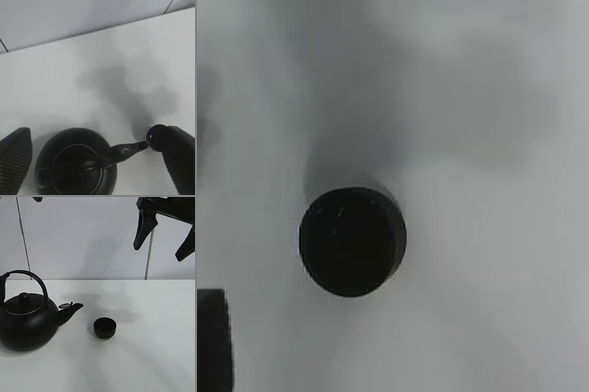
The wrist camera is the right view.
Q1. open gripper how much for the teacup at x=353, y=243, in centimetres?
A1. 4.3 cm, roughly.

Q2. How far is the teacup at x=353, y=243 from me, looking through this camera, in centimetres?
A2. Roughly 31.6 cm from the viewpoint.

